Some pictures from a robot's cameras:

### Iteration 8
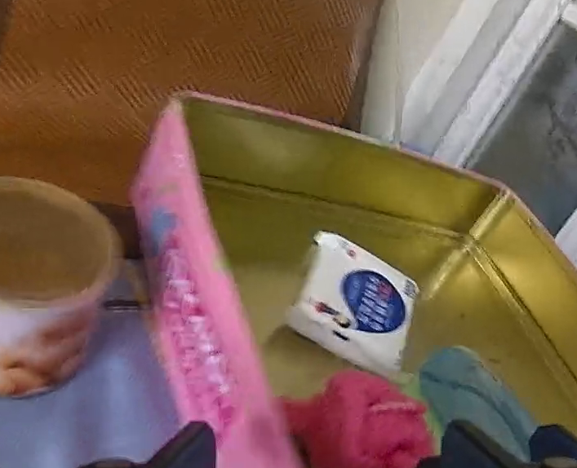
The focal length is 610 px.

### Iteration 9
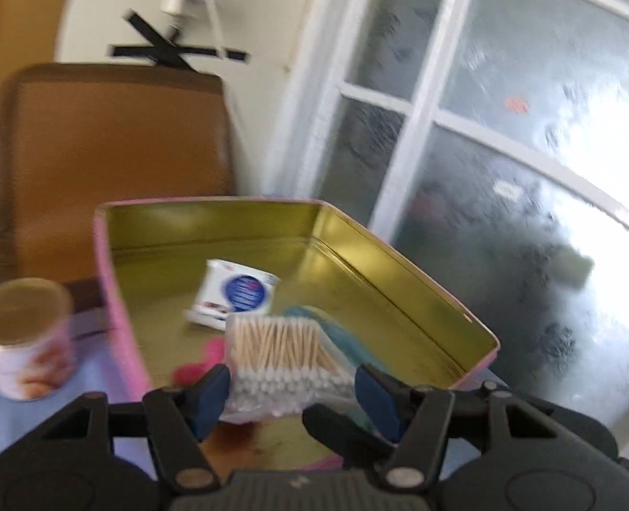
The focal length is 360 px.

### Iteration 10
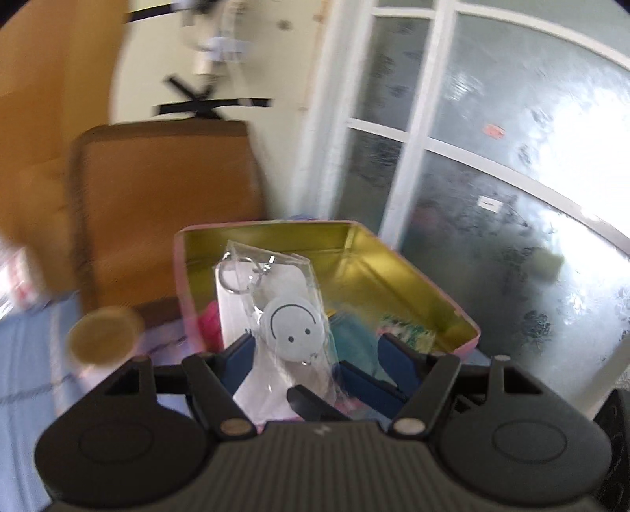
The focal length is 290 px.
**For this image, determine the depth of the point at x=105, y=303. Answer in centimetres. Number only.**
31.3

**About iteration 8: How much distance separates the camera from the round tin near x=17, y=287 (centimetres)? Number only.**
20.5

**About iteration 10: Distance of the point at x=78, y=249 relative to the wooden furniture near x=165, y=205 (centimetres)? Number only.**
16.2

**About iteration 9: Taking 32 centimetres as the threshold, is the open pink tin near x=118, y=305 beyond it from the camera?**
no

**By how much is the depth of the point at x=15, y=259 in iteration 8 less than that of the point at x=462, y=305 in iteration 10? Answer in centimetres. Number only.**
25.7

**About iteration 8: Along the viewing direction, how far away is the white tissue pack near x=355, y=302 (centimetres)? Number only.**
34.6

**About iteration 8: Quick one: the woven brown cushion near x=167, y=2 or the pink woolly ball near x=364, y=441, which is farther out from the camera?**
woven brown cushion

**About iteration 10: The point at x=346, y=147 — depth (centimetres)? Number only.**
59.9

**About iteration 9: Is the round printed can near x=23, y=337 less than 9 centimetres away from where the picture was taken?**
no

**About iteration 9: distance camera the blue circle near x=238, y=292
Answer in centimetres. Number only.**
33.2

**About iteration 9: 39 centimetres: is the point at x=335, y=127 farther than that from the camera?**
yes

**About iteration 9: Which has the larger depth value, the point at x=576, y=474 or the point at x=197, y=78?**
point at x=197, y=78

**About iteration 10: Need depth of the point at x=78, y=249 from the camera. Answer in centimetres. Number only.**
32.5

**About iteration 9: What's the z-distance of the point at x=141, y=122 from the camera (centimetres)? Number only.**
40.3

